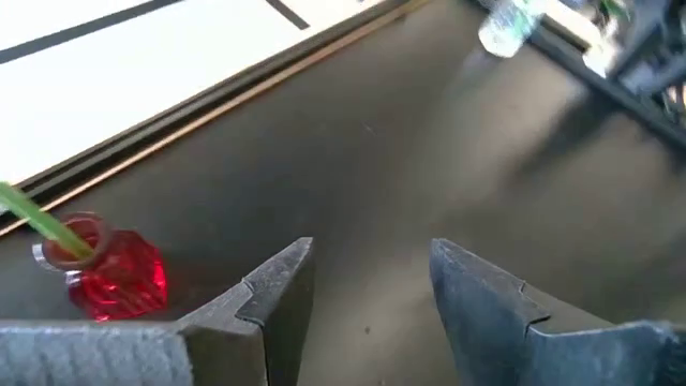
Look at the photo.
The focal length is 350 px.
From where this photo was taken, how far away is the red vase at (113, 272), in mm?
That's 235 mm.
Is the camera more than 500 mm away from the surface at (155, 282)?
No
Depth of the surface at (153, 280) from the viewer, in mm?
278 mm.
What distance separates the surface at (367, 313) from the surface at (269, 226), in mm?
approx 126 mm
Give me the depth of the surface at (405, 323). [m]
The camera is 0.327 m from the surface at (405, 323).
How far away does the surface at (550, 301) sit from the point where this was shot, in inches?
Approximately 2.7 in.
